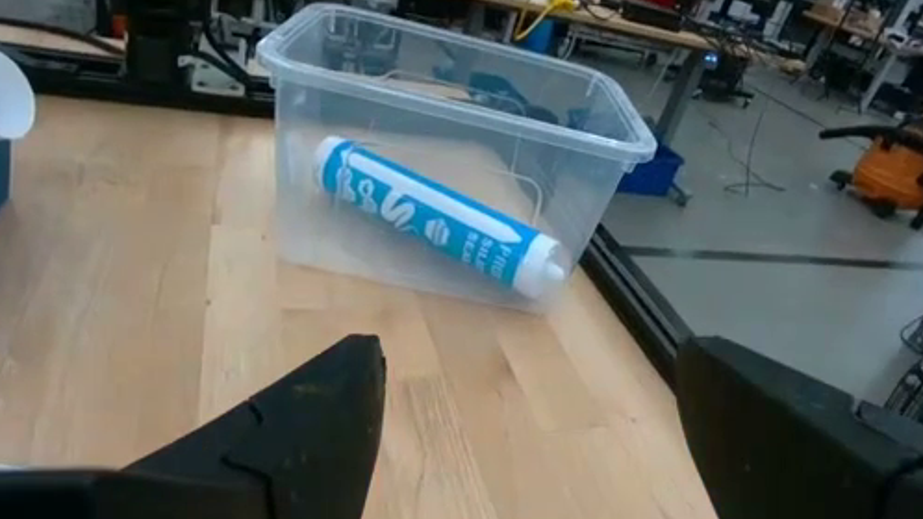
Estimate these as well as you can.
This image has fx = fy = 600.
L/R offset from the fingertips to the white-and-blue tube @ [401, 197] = left 5.8 cm
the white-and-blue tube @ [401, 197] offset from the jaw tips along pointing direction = 28.5 cm
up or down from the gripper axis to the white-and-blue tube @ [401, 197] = down
